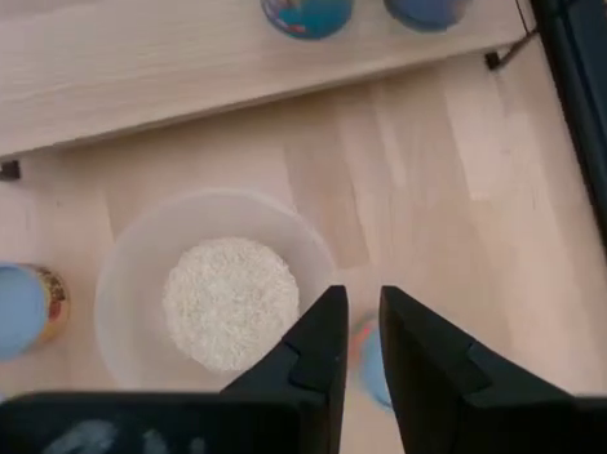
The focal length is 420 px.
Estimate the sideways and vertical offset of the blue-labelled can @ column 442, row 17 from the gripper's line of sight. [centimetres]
7.3 to the right, 9.2 up

